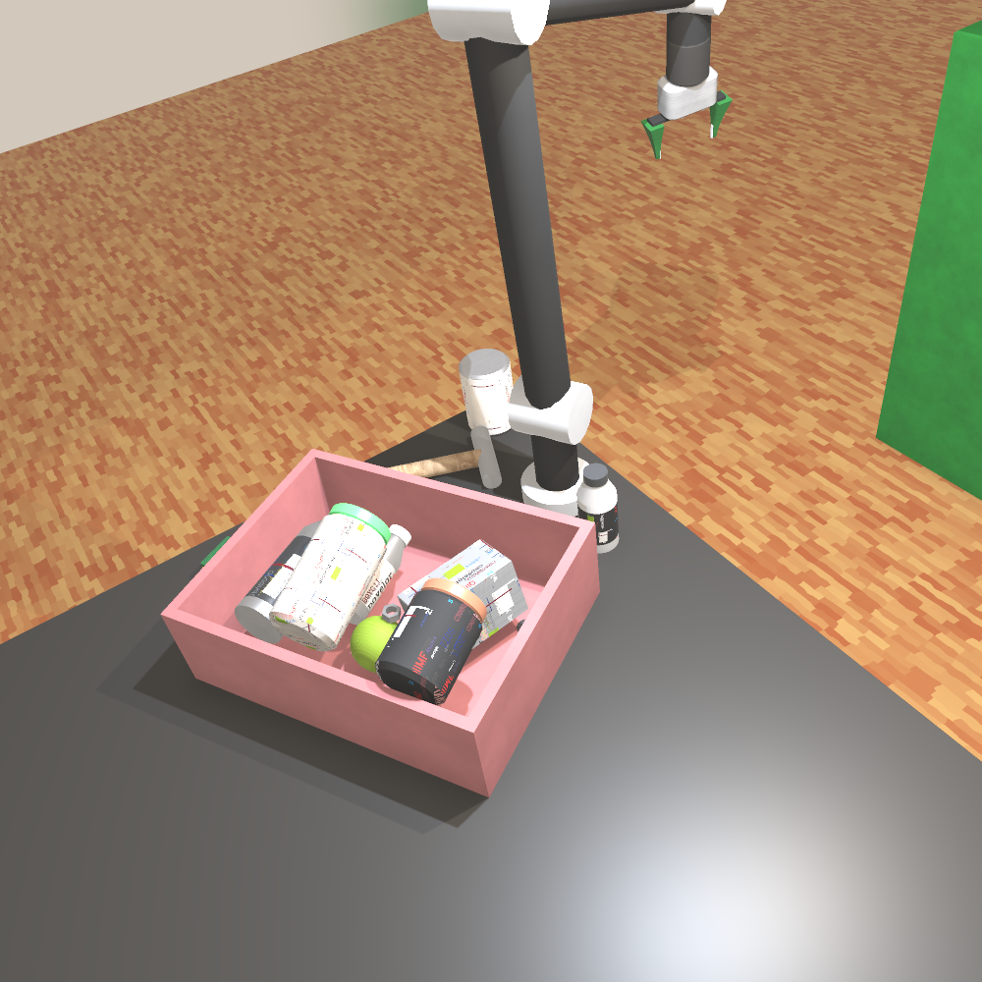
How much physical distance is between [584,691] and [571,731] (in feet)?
0.173

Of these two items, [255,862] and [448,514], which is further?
[448,514]

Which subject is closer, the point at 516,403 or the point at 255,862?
the point at 255,862

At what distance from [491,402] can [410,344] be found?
175.7 cm

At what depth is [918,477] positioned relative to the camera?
236.6cm

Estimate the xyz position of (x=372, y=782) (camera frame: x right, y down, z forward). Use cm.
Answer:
(-12.6, 31.0, 102.0)

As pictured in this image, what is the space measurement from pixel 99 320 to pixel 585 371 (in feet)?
5.907

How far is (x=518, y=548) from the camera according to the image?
1.172m

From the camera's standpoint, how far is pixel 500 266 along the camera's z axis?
336.9cm

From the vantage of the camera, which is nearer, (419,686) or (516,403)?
(419,686)

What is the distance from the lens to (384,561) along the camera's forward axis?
1141 millimetres

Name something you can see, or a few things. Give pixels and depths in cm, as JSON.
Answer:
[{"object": "bottle", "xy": [599, 506], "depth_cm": 116.6}]

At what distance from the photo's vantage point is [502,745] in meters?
0.989

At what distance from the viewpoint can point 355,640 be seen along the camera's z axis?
1.088m

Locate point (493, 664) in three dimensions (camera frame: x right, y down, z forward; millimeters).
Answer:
(3, 201, 1111)

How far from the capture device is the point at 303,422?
284.1cm

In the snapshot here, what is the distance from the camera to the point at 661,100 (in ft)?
4.420

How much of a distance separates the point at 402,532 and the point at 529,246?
379 millimetres
